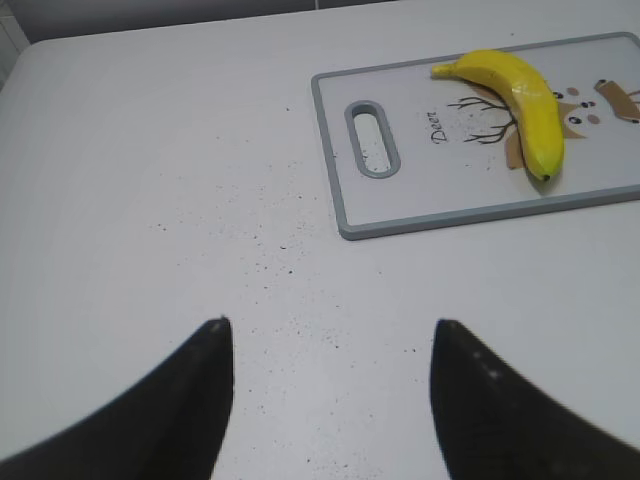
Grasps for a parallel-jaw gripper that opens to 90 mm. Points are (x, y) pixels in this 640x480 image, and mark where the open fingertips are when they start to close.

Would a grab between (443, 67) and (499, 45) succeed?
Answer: No

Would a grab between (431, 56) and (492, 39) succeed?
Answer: No

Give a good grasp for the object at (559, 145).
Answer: [[502, 138], [563, 121]]

